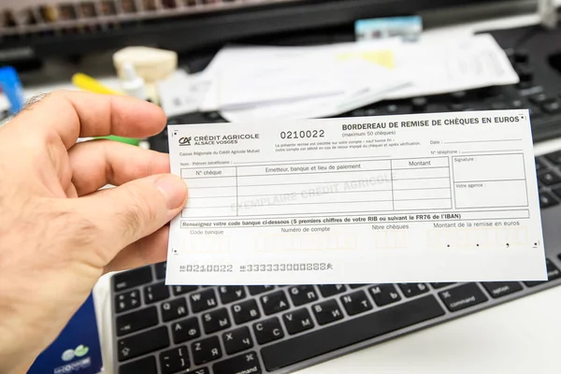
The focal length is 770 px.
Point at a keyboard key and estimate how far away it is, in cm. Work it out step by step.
Location: (142, 343)
Edges: (118, 352), (166, 335)
Size in the image = sqrt((166 - 118)^2 + (352 - 335)^2) = 51 px
Physical size: about 2.8 cm
Distance = focal length * physical size / size in the image = 770 * 2.8 / 51 = 42.3 cm
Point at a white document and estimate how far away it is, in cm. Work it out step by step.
Location: (357, 200)
Edges: (186, 206), (537, 197)
Size in the image = sqrt((537 - 186)^2 + (206 - 197)^2) = 351 px
Physical size: about 18.1 cm
Distance = focal length * physical size / size in the image = 770 * 18.1 / 351 = 39.7 cm
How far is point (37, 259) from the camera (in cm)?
35.7
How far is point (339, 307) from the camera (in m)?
0.424
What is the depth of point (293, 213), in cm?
40.1
